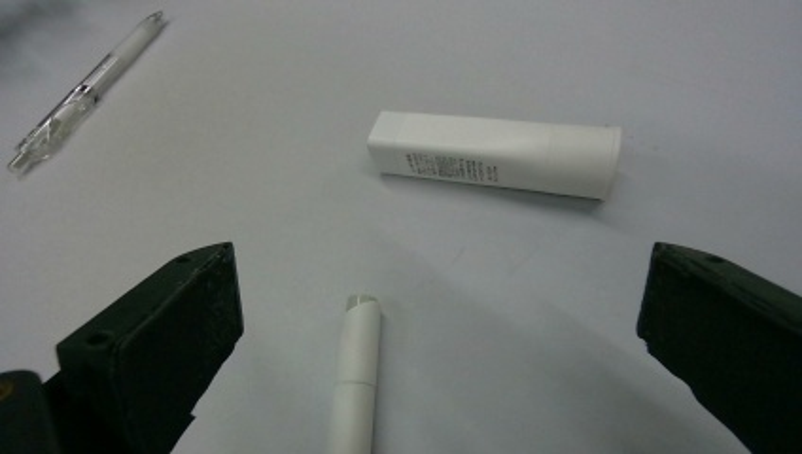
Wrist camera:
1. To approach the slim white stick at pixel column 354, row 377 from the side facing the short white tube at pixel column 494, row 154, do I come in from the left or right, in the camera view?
Right
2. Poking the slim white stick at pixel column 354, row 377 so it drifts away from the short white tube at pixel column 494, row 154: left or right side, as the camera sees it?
Right
